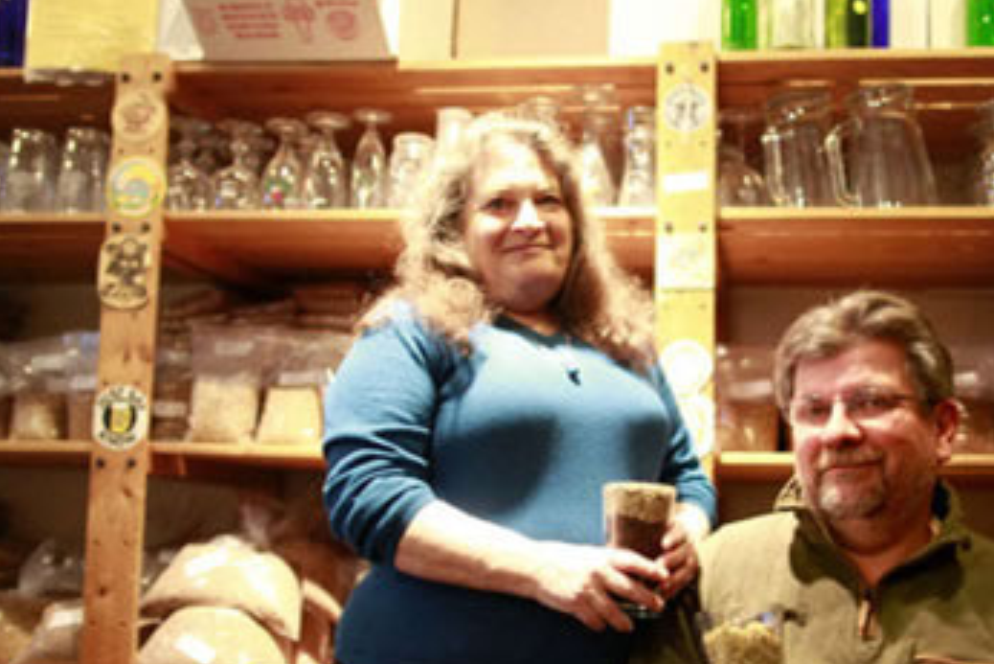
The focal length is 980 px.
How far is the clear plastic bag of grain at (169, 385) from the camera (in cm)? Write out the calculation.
Endpoints: (177, 332), (168, 440)
True size ≈ 25.3 cm
Apparent size = √((177 - 168)² + (440 - 332)²) = 108 px
Depth = focal length × true size / apparent size = 980 × 25.3 / 108 = 229.6 cm
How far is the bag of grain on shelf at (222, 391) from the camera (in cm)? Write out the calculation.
Endpoints: (228, 324), (228, 444)
True size ≈ 27.6 cm
Apparent size = 444 - 324 = 120 px
Depth = focal length × true size / apparent size = 980 × 27.6 / 120 = 225.4 cm
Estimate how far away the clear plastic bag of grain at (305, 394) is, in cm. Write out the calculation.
Endpoints: (319, 329), (283, 445)
True size ≈ 28.1 cm
Apparent size = √((319 - 283)² + (445 - 329)²) = 121 px
Depth = focal length × true size / apparent size = 980 × 28.1 / 121 = 227.6 cm
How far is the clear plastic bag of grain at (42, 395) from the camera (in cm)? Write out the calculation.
Endpoints: (42, 339), (38, 440)
True size ≈ 24.1 cm
Apparent size = √((42 - 38)² + (440 - 339)²) = 101 px
Depth = focal length × true size / apparent size = 980 × 24.1 / 101 = 233.8 cm
